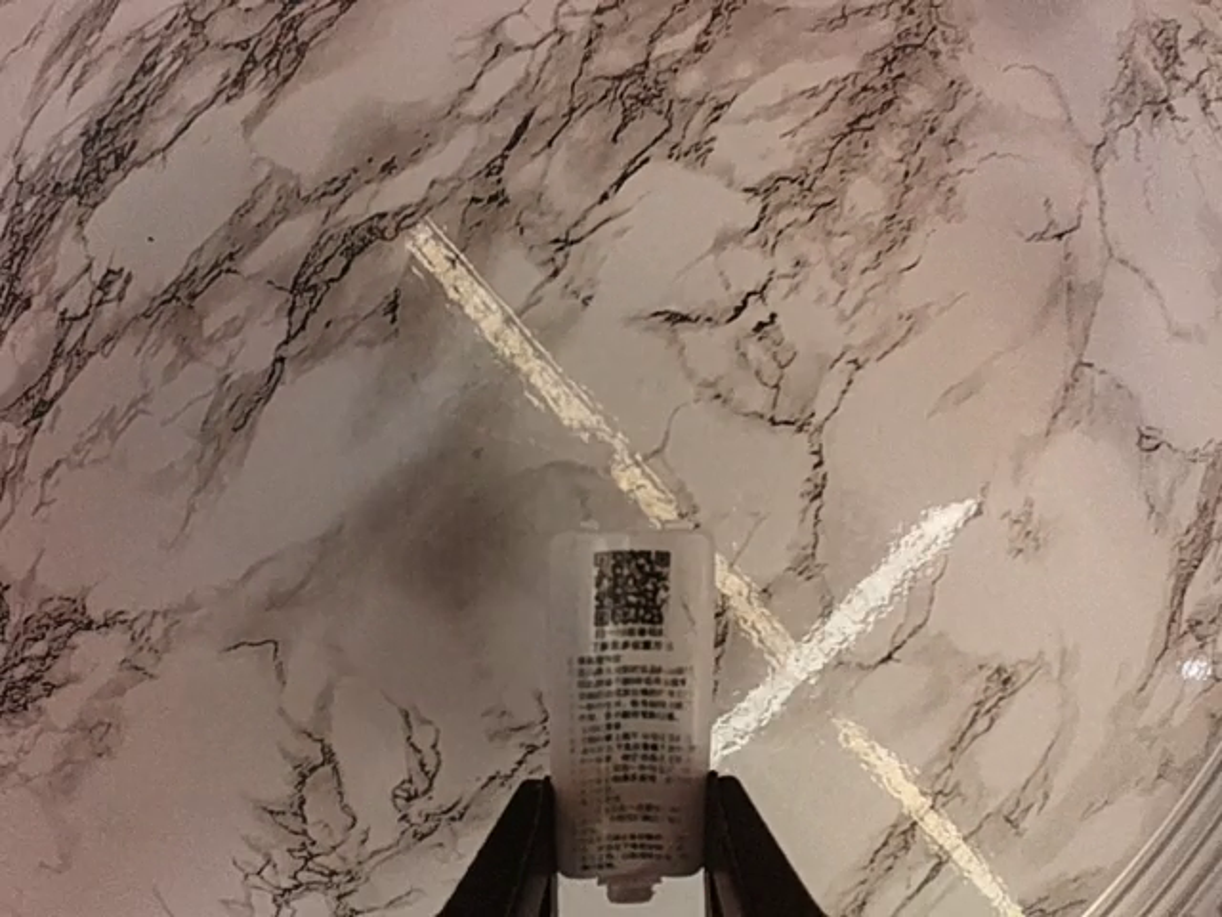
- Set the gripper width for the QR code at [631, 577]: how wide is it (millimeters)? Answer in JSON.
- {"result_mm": 10}
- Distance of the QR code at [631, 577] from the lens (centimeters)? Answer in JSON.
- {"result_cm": 8.6}
